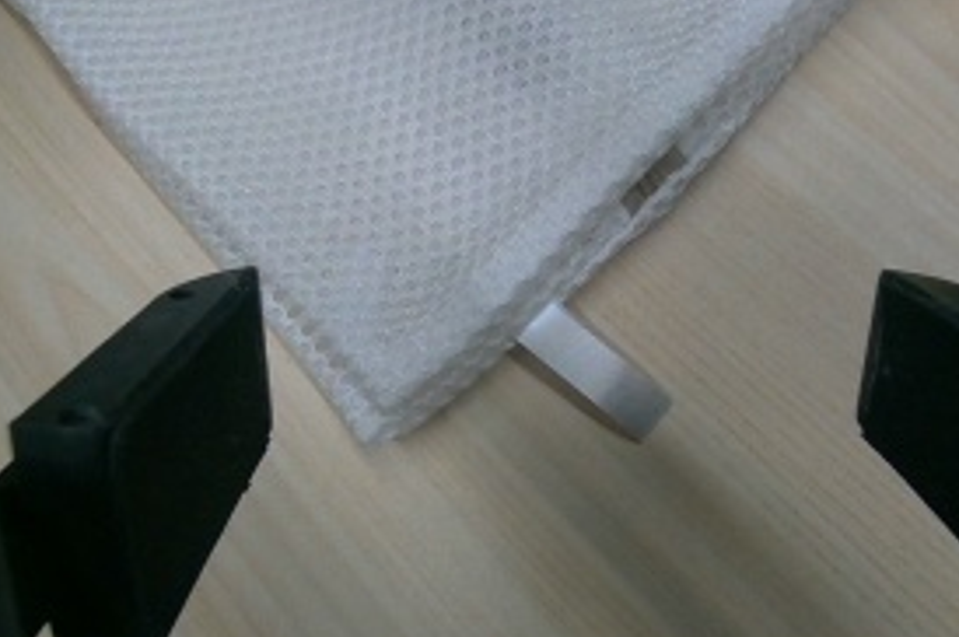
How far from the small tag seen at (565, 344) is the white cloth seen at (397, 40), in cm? roughly 7.7 centimetres
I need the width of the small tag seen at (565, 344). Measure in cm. roughly 1.1 centimetres
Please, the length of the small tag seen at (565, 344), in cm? roughly 3.0 centimetres
